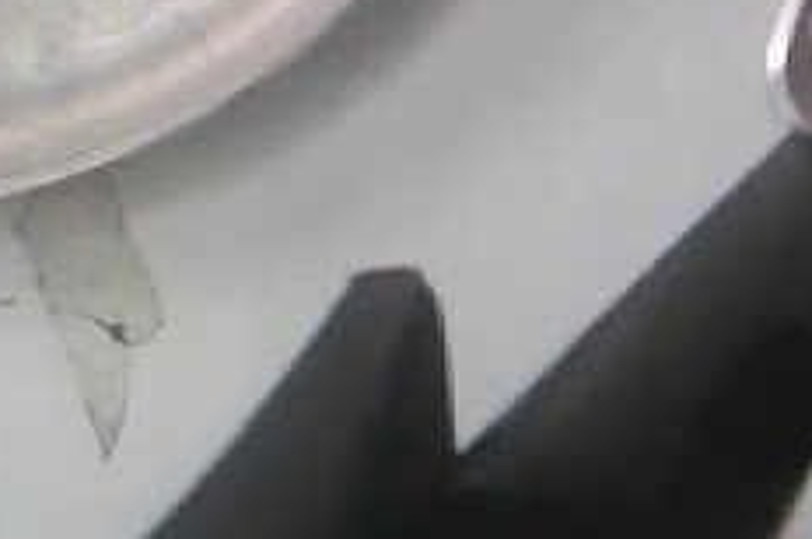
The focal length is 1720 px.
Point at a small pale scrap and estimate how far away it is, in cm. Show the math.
Position in the image: (82, 250)
Edge pixels: (57, 330), (155, 292)
Span in the image = sqrt((155 - 57)^2 + (330 - 292)^2) = 105 px
True span: about 2.0 cm
Depth = focal length * true span / span in the image = 1720 * 2.0 / 105 = 32.8 cm
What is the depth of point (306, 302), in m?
0.307
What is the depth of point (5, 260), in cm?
32.1
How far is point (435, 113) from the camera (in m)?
0.311
